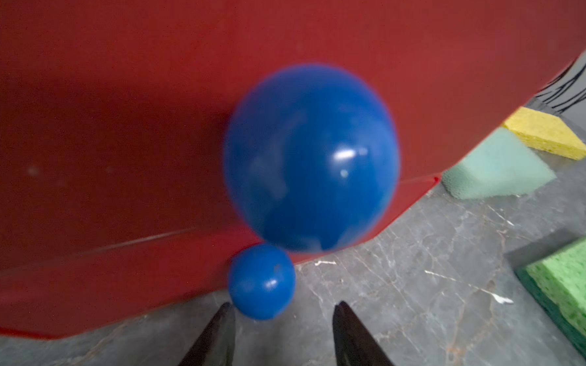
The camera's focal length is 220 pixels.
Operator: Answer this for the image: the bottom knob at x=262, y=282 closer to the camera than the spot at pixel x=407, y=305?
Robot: Yep.
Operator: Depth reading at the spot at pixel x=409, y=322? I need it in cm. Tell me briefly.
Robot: In camera coordinates, the spot at pixel x=409, y=322 has a depth of 14.3 centimetres.
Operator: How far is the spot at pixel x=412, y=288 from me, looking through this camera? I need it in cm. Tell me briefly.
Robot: The spot at pixel x=412, y=288 is at a depth of 15.7 centimetres.
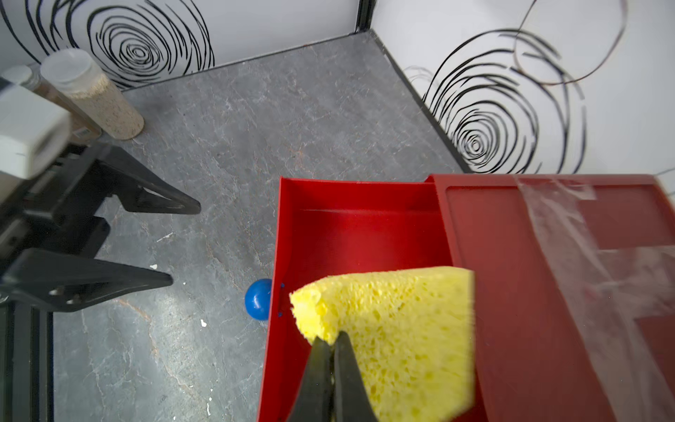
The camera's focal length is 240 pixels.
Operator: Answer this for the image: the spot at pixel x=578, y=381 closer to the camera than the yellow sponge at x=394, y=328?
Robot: Nope.
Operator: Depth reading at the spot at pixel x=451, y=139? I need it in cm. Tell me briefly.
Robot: In camera coordinates, the spot at pixel x=451, y=139 has a depth of 52.0 centimetres.
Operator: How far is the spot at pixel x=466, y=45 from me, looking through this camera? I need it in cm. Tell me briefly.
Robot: The spot at pixel x=466, y=45 is at a depth of 43.1 centimetres.
